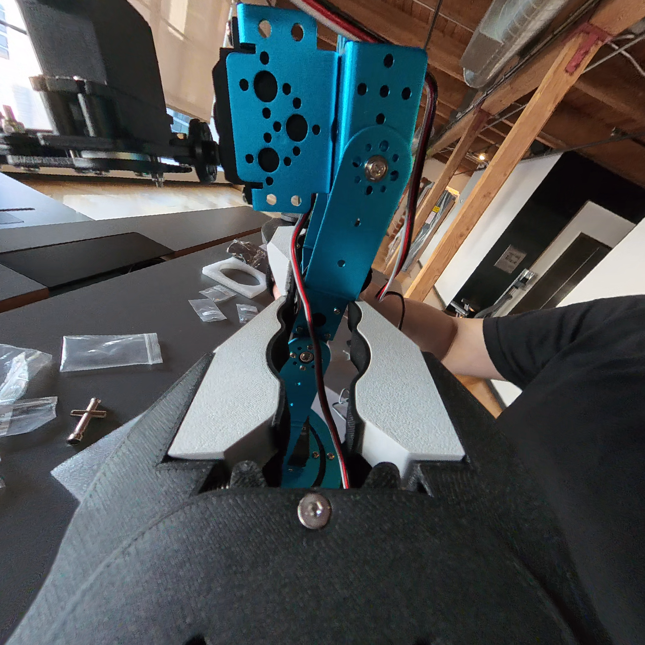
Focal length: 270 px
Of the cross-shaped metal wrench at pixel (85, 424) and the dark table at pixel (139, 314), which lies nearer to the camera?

the cross-shaped metal wrench

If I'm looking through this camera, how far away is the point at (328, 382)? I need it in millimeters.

approx. 448 millimeters

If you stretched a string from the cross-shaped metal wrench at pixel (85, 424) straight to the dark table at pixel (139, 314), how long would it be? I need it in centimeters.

approx. 19.1 centimeters

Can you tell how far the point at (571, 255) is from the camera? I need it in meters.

approx. 4.745 meters

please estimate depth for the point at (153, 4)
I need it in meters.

approx. 3.131 meters

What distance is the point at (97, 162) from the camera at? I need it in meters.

approx. 0.090 meters

